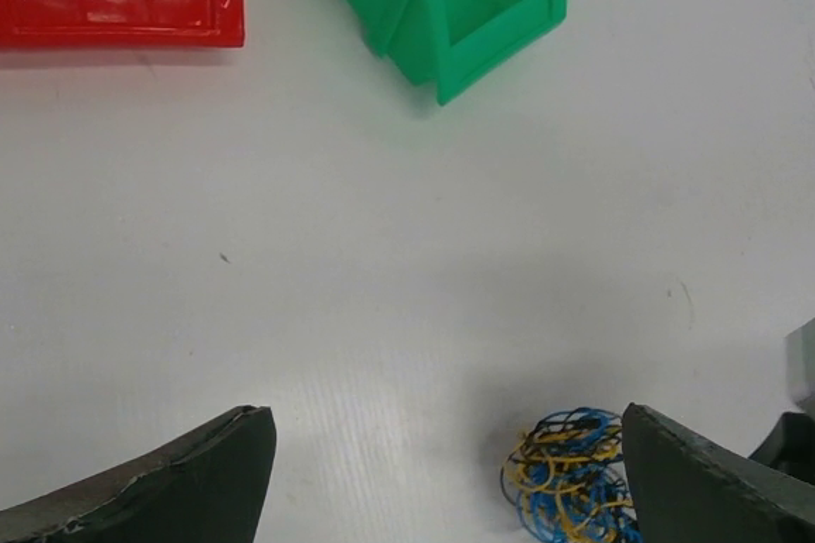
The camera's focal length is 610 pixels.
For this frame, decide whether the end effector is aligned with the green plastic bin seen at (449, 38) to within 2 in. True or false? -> true
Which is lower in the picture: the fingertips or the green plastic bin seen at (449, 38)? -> the fingertips
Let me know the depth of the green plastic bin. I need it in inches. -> 13.3 in
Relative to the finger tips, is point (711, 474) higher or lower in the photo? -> lower
